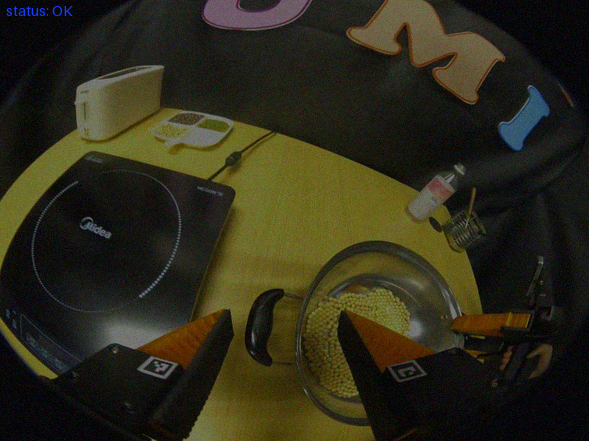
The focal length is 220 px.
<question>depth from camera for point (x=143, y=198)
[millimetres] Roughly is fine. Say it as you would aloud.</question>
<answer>One hundred ninety-nine millimetres</answer>
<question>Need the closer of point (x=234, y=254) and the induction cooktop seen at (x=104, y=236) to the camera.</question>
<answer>The induction cooktop seen at (x=104, y=236)</answer>
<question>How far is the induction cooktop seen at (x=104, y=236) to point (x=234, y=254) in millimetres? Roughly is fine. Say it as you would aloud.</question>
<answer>One hundred fifty-six millimetres</answer>
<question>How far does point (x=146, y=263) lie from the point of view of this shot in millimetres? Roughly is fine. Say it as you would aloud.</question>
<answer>One hundred sixty millimetres</answer>
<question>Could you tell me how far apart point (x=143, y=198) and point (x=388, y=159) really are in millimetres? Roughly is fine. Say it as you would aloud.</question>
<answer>Five hundred thirty-one millimetres</answer>
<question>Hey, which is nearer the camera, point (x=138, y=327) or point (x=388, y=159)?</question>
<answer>Point (x=138, y=327)</answer>
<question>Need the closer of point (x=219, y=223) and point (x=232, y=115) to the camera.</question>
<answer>Point (x=219, y=223)</answer>
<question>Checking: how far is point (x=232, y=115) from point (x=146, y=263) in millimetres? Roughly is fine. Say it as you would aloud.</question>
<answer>Four hundred forty-six millimetres</answer>
